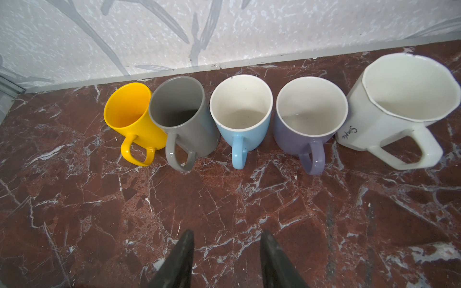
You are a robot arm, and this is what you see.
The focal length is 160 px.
Would a robot that believes the white faceted mug at (405, 92) is further left than the lilac mug at (311, 105) in this view be mistaken?

yes

If I exchange the positions of the white faceted mug at (405, 92) and the yellow mug at (127, 117), which way does the yellow mug at (127, 117) travel in this photo, right or left?

right

Reading across the image the way English is read, which one comes later, the lilac mug at (311, 105) or the yellow mug at (127, 117)?

the lilac mug

When listing objects in order starting from the image's right edge, does the grey mug at (180, 114) come after or before the gripper?

after

If this photo were flipped horizontally, would the grey mug at (180, 114) appear on the left or right side of the gripper?

right

